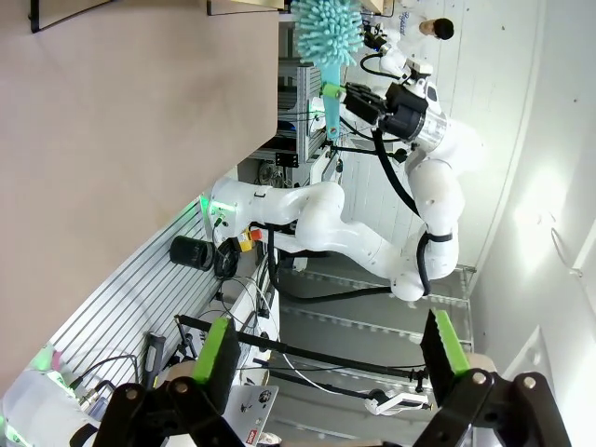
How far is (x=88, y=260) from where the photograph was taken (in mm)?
427

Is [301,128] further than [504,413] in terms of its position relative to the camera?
Yes

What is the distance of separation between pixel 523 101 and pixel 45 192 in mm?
3665

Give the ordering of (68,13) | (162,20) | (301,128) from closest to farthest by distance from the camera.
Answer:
(68,13) < (162,20) < (301,128)

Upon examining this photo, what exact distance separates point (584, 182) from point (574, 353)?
114.9 cm

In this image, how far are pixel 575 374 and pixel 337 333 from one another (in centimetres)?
212.2

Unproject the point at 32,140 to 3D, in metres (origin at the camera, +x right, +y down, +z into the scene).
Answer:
(-0.322, -0.116, 0.292)

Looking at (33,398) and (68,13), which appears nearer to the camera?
(68,13)

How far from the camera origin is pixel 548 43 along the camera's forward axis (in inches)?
86.09

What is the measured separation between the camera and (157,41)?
464mm

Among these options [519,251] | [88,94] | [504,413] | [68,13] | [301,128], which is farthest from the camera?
[519,251]

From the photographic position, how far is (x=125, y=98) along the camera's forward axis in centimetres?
43.3

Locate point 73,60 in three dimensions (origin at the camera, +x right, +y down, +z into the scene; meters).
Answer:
(-0.296, -0.228, 0.315)

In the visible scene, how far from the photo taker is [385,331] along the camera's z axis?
122.55 inches

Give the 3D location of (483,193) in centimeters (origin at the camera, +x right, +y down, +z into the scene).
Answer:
(194.9, -48.4, 327.2)

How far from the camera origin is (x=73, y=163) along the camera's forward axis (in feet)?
1.21

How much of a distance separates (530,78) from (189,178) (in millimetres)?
3402

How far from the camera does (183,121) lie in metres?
0.60

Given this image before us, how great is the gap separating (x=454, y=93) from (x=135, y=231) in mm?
3270

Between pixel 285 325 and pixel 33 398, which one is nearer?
pixel 33 398

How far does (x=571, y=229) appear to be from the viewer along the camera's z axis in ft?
6.06

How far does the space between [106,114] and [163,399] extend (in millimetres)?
458

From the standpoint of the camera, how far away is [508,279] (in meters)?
2.78
